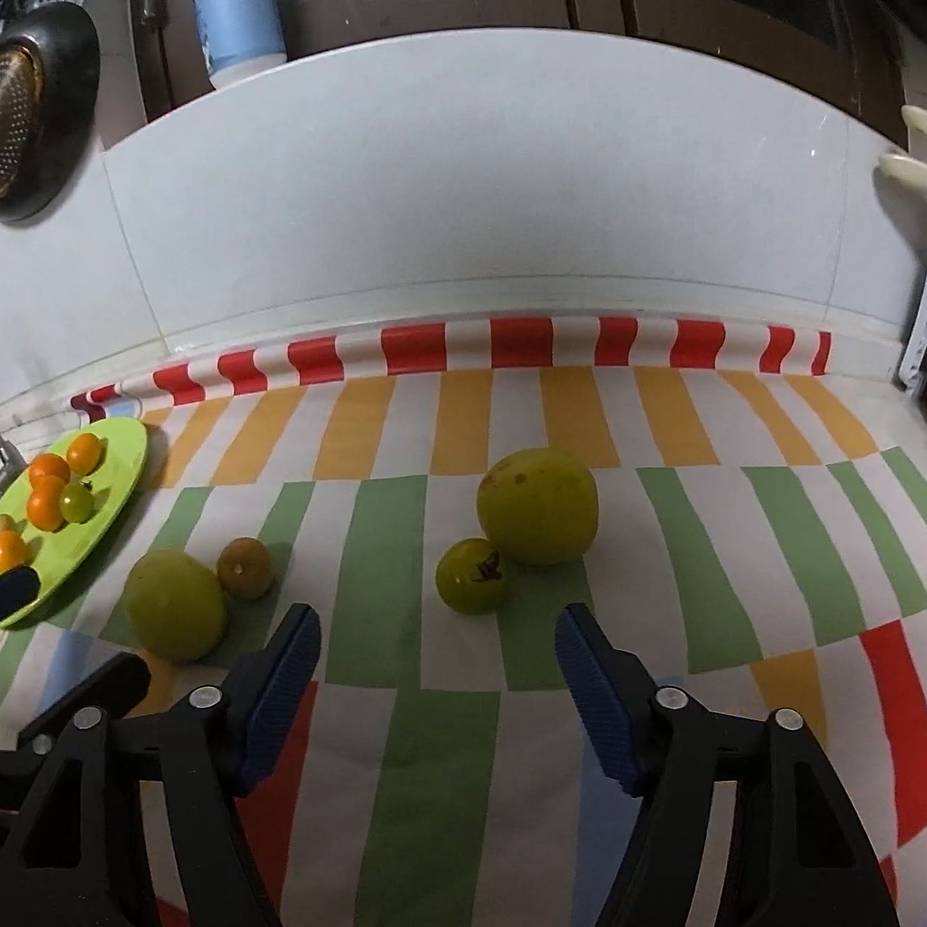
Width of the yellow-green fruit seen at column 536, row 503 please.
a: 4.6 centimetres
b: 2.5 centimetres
a
